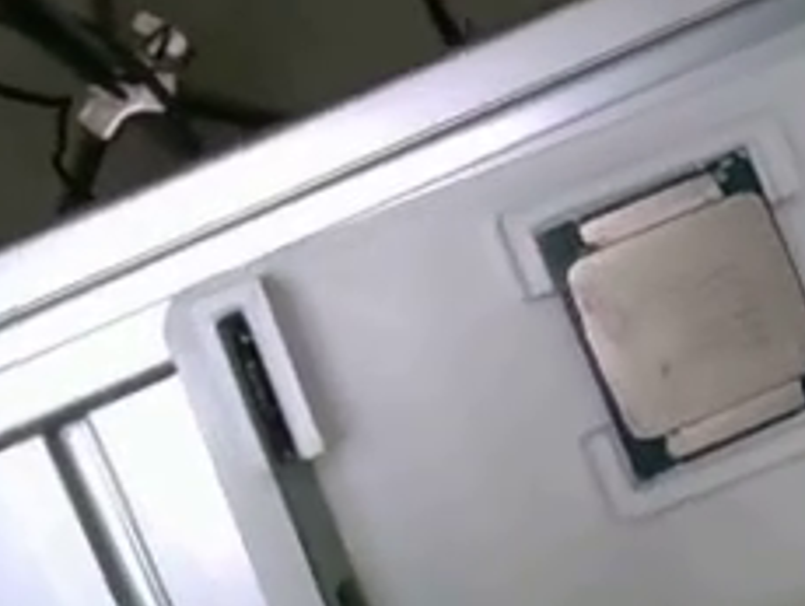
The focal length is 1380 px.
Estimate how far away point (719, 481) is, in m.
0.270
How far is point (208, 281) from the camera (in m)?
0.265
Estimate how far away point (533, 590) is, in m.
0.276
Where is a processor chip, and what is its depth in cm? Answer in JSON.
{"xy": [687, 299], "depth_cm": 26.6}
